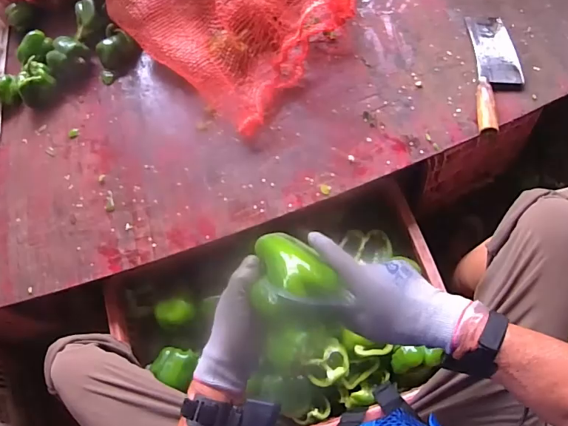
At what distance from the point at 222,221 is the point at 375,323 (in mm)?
305

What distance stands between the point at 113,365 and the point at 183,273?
0.24m

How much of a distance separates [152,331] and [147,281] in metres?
0.09

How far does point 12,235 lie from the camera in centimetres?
70.4

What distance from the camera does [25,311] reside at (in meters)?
0.86

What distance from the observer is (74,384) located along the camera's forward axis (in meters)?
0.51

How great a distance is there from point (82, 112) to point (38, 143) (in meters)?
0.11

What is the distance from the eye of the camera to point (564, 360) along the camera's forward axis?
1.151ft

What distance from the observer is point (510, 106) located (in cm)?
63.3

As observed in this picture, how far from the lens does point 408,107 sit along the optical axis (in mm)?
672

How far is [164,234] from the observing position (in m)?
0.66

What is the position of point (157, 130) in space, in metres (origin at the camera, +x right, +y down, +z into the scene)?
(-0.212, -0.137, 0.738)

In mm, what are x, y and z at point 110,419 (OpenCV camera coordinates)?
(-200, 262, 492)

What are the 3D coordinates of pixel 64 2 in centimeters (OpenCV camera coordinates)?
(-50.0, -48.7, 88.6)

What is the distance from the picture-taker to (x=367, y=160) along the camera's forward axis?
648mm

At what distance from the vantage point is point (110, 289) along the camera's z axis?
2.350 feet
